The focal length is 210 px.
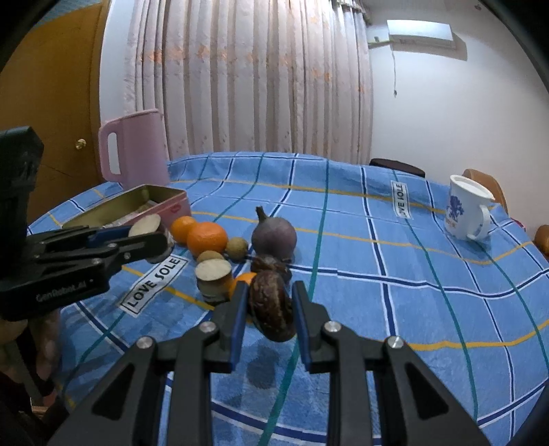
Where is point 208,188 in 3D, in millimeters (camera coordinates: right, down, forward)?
(-135, -105, 452)

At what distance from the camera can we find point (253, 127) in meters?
1.26

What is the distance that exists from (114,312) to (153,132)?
1.480ft

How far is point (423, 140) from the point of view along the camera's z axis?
5.629ft

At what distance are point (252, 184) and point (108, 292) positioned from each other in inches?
14.03

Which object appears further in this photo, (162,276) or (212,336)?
(162,276)

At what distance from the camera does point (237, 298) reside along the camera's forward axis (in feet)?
0.32

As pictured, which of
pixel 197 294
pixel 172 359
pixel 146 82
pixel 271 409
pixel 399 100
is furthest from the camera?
pixel 399 100

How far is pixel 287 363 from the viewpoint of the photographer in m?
0.12

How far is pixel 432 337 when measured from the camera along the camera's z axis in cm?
12.1

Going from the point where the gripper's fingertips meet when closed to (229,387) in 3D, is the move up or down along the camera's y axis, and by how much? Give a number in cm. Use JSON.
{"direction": "down", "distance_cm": 6.2}

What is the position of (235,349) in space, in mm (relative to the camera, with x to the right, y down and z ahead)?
(-12, 43, 71)

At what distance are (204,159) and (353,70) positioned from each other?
2.12 m

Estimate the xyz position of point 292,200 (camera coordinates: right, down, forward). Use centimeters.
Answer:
(4.4, -6.4, 38.3)

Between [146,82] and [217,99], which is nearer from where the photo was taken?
[146,82]

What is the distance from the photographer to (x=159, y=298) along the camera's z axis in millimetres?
173

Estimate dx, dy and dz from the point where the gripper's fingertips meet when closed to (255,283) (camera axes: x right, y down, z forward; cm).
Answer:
(-0.8, -1.0, -1.6)

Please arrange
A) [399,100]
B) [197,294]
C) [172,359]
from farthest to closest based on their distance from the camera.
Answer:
[399,100] → [197,294] → [172,359]

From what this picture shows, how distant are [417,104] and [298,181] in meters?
2.40

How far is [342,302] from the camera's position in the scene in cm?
17.2

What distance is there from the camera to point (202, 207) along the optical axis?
14.08 inches

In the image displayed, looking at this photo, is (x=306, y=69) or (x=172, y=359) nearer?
(x=172, y=359)

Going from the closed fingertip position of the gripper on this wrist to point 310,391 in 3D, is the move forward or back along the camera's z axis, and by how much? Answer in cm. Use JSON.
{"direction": "back", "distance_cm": 2.5}

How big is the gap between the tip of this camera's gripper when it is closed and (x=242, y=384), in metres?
0.07

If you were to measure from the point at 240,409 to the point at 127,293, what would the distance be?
15.8 cm

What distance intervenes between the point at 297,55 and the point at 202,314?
5.759 ft

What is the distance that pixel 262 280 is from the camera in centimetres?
11.3
